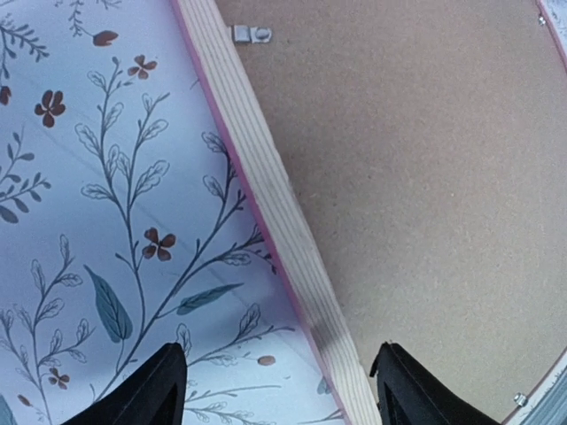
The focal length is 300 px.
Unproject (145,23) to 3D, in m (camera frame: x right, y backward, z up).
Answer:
(-0.061, -0.110, 0.084)

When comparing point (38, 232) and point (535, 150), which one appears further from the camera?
point (535, 150)

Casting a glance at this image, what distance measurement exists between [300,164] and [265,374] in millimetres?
93

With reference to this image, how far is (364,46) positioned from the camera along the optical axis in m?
0.120

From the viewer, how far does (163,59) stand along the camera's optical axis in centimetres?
11.2

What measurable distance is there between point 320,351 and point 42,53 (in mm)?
181

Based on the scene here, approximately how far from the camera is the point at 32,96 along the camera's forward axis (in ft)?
0.321

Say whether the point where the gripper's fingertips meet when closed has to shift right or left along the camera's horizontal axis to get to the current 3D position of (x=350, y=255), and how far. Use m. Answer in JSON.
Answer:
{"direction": "right", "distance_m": 0.027}

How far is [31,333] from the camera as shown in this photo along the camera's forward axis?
97 mm

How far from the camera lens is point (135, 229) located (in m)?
0.111

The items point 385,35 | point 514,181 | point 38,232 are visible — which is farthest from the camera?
point 514,181

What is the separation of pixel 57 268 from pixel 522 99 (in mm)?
281

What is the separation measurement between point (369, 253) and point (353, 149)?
0.141 ft

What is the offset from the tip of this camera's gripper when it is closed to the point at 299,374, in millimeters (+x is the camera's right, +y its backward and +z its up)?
(9, -33, -26)

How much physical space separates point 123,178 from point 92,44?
66mm

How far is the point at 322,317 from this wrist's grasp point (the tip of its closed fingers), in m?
0.024

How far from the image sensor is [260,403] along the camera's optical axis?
12.2 centimetres

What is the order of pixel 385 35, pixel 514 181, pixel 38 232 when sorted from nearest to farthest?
pixel 38 232
pixel 385 35
pixel 514 181

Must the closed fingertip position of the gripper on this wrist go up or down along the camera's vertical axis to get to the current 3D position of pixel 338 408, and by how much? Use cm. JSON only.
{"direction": "down", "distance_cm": 5.2}

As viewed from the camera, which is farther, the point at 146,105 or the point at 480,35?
the point at 480,35

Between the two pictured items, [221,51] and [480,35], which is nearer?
[221,51]

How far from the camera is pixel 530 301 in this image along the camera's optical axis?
0.498 ft

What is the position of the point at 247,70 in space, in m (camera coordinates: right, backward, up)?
(-0.013, -0.108, 0.053)

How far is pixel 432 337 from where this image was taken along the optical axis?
0.129 meters

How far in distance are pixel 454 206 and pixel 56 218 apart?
181 millimetres

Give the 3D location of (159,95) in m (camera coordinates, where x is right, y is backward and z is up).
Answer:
(-0.050, -0.113, 0.047)

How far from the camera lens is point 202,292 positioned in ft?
0.384
